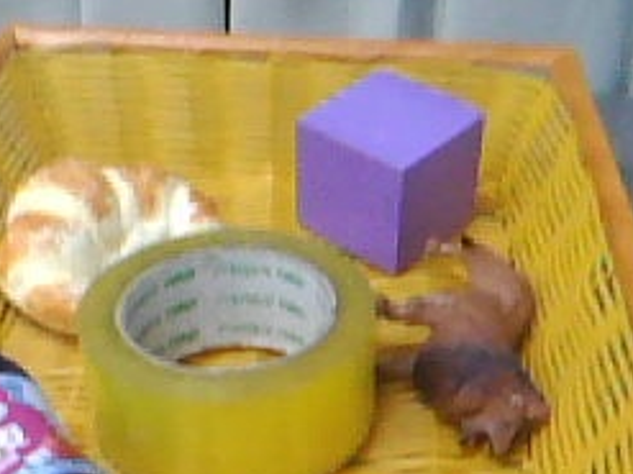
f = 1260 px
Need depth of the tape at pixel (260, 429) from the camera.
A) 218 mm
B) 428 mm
B
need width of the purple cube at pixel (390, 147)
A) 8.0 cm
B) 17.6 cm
A
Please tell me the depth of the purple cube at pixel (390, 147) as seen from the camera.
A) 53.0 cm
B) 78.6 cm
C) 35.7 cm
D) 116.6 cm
A
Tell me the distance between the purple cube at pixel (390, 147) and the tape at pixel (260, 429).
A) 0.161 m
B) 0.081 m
A
